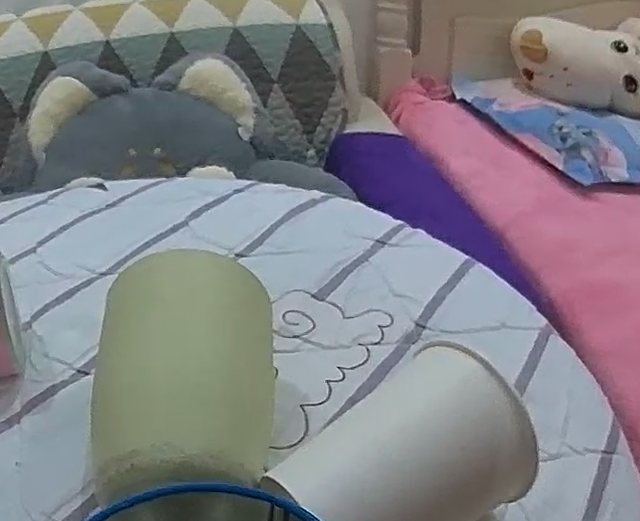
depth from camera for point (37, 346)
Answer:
approx. 30.8 cm
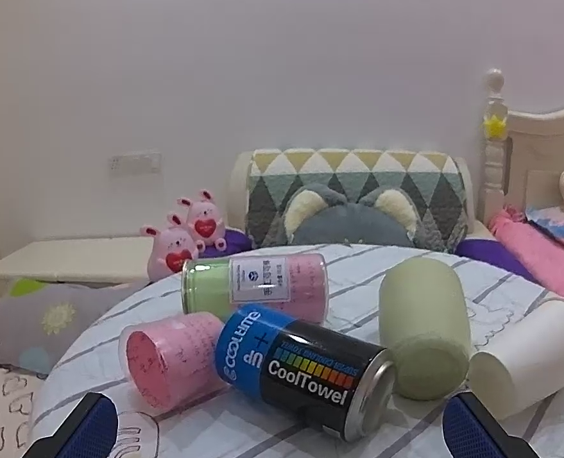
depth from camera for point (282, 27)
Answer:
approx. 120.7 cm
